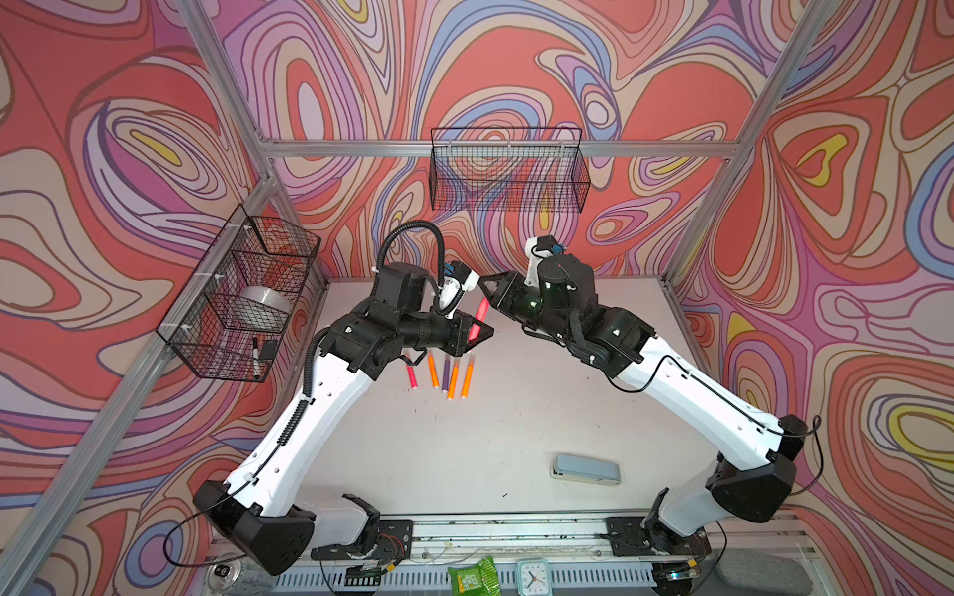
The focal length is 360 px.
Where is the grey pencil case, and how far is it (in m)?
(583, 468), 0.799 m
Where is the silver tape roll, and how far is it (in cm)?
(264, 307), 71.3 cm
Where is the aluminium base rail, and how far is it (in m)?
(579, 551), 0.734 m
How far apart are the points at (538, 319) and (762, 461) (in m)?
0.31
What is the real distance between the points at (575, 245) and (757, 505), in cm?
88.7
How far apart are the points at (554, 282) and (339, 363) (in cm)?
28.5
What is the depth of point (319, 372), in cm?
44.1
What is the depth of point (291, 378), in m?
1.04
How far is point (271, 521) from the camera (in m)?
0.38
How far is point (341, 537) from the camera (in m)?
0.59
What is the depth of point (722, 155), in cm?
94.2
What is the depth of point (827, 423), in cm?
70.5
